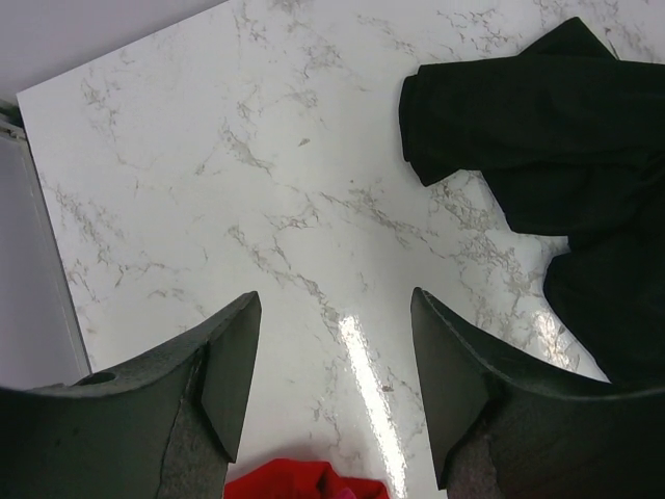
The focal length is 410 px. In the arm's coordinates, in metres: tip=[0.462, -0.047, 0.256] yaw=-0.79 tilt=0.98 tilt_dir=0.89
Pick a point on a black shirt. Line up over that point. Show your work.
Black shirt: pixel (540, 136)
Going straight down, the gripper lands at: (378, 294)
Offset right in the picture ≈ 0.143 m
Offset up in the picture ≈ 0.134 m
Picture right, in the arm's axes = (cos(yaw), sin(yaw)) = (cos(-0.79), sin(-0.79)) = (0.704, -0.710)
Picture up, in the arm's axes = (-sin(yaw), cos(yaw)) = (0.710, 0.704)
Move = offset right * picture right + offset up * picture up = 0.143 * (0.704, -0.710) + 0.134 * (0.710, 0.704) = (0.196, -0.007) m
Target = tip + move = (0.462, -0.047) + (0.196, -0.007) = (0.658, -0.054) m
Distance to move = sqrt(0.196^2 + (-0.007)^2) = 0.196 m
Lined up to begin with (within 0.02 m)? 0.196 >= 0.02, so no
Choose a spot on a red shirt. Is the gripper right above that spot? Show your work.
Red shirt: pixel (302, 483)
Going straight down, the gripper lands at: (378, 294)
Offset right in the picture ≈ -0.065 m
Offset up in the picture ≈ -0.162 m
Picture right, in the arm's axes = (cos(yaw), sin(yaw)) = (cos(-0.79), sin(-0.79)) = (0.704, -0.710)
Picture up, in the arm's axes = (-sin(yaw), cos(yaw)) = (0.710, 0.704)
Move = offset right * picture right + offset up * picture up = -0.065 * (0.704, -0.710) + (-0.162) * (0.710, 0.704) = (-0.161, -0.068) m
Target = tip + move = (0.462, -0.047) + (-0.161, -0.068) = (0.301, -0.115) m
Distance to move = sqrt((-0.161)^2 + (-0.068)^2) = 0.175 m
Lined up (within 0.02 m)? 0.175 >= 0.02, so no
